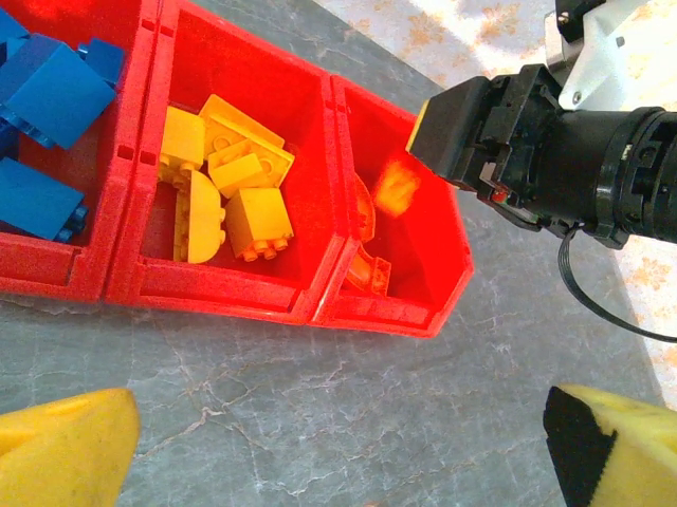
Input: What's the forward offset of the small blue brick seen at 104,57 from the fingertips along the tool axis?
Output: That'd be 21.1cm.
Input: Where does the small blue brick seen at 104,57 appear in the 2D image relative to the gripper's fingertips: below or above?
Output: In the 2D image, the small blue brick seen at 104,57 is above the gripper's fingertips.
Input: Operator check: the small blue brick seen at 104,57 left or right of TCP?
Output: That's left.
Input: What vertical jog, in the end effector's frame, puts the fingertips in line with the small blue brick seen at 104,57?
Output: Shift 7.1cm up.
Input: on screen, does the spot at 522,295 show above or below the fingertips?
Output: In the image, the spot at 522,295 is above the fingertips.
